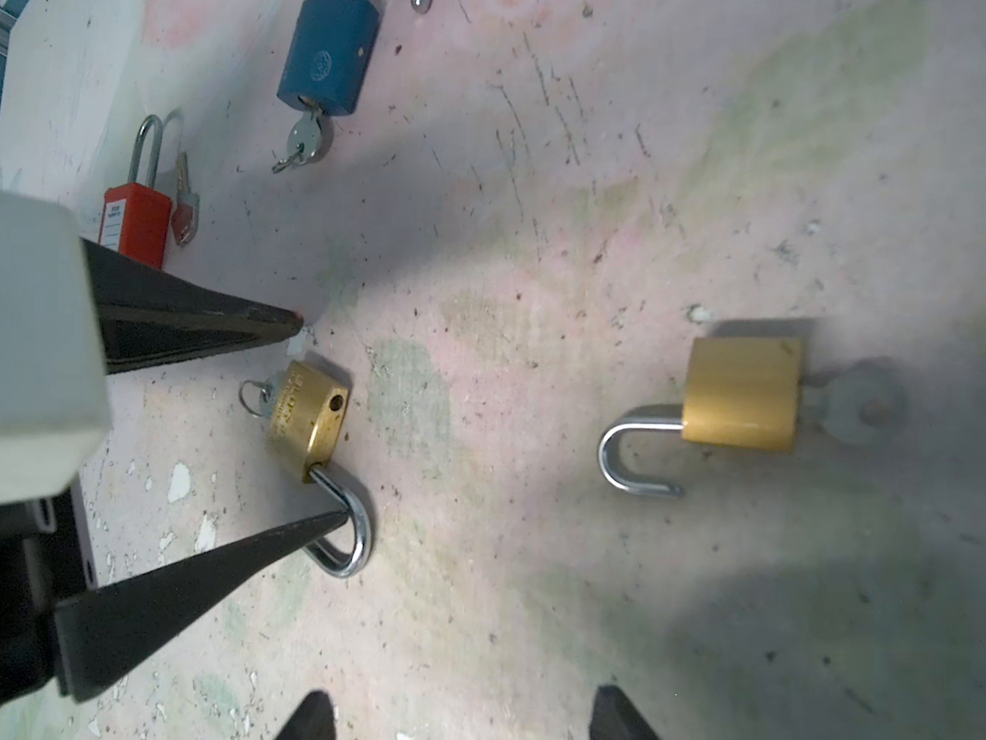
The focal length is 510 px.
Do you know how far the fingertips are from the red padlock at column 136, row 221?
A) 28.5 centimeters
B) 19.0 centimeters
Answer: A
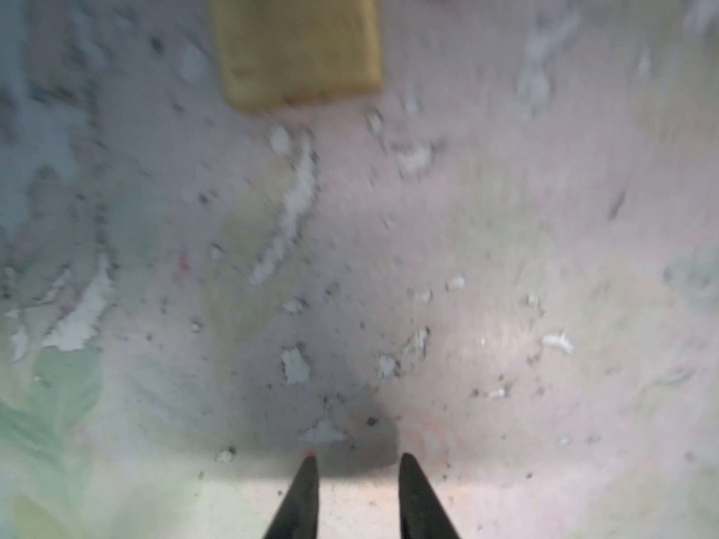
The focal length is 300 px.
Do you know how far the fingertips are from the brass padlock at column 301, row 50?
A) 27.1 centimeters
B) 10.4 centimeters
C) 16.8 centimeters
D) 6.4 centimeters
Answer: B
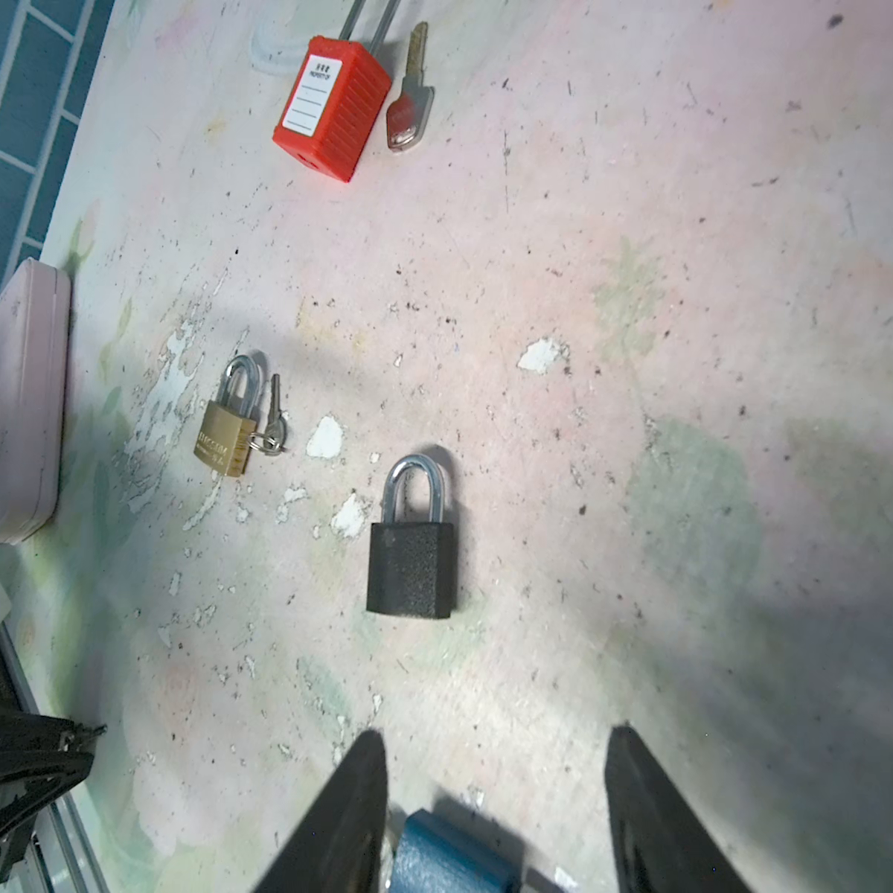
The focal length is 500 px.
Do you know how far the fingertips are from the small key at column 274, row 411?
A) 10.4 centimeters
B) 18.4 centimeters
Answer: B
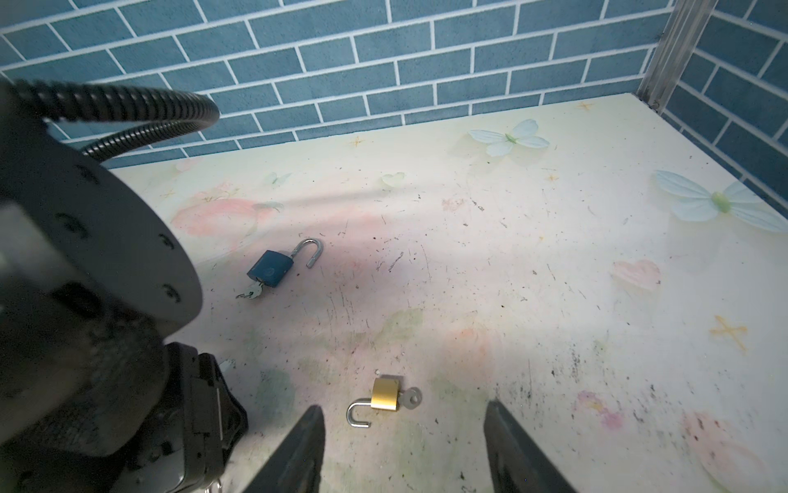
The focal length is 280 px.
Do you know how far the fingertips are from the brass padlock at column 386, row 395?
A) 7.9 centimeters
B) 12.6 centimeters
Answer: B
